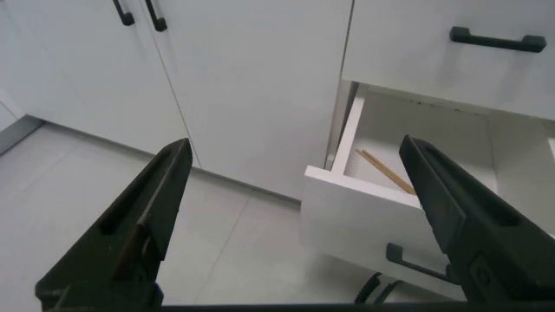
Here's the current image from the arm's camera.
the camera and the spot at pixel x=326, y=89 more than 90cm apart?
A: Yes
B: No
B

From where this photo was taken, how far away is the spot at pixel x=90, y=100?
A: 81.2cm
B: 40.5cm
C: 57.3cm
A

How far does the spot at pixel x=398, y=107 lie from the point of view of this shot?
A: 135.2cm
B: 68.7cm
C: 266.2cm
B

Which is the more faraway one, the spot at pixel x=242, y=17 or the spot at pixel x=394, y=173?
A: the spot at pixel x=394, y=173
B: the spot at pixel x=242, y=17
A

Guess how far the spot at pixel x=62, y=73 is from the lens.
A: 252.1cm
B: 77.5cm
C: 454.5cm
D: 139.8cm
B

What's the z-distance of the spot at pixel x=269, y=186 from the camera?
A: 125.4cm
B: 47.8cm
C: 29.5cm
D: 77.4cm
D

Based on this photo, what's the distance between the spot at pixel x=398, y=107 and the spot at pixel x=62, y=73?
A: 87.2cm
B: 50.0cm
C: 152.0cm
A

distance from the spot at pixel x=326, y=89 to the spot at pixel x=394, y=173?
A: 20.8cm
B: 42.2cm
A

